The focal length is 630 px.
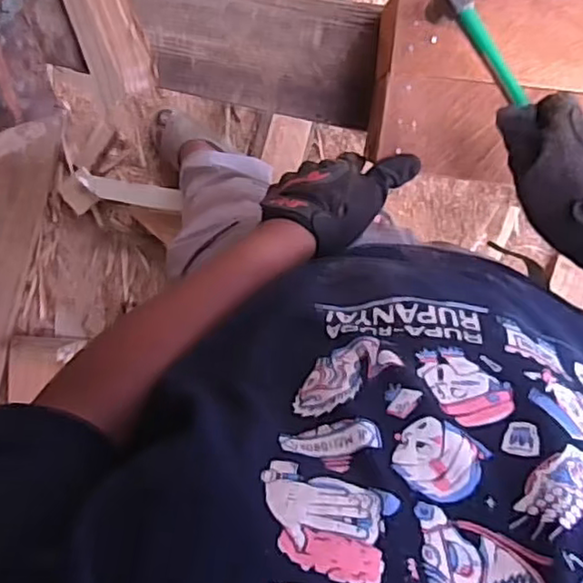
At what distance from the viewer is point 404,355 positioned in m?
0.34

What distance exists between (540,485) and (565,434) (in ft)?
0.11

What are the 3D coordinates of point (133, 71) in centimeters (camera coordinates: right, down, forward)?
(-19.4, -27.0, 72.7)

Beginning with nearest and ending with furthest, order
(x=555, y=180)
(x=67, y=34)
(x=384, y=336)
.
(x=384, y=336) → (x=555, y=180) → (x=67, y=34)

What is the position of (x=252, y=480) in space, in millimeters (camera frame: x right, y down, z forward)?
(-16, 68, 256)

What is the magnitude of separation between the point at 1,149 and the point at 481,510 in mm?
706

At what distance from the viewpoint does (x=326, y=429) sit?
30.0cm

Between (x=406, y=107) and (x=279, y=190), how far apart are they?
144 millimetres

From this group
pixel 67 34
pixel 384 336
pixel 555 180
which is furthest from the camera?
pixel 67 34

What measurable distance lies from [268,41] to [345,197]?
29.9 cm

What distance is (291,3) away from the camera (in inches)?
28.79

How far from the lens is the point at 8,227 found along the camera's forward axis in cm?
138.2

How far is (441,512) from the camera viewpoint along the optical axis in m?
0.26

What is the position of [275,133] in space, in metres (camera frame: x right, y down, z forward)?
(-0.035, -0.344, 1.320)

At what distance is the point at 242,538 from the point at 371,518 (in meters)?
0.05

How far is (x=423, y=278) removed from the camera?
421 millimetres

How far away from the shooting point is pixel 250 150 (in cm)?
137.2

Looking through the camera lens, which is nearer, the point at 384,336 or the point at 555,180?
the point at 384,336

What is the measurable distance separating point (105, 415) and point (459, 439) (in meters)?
0.22

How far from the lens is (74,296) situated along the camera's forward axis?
4.820 feet

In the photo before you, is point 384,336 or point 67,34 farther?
point 67,34

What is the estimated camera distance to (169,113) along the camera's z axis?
1364 mm
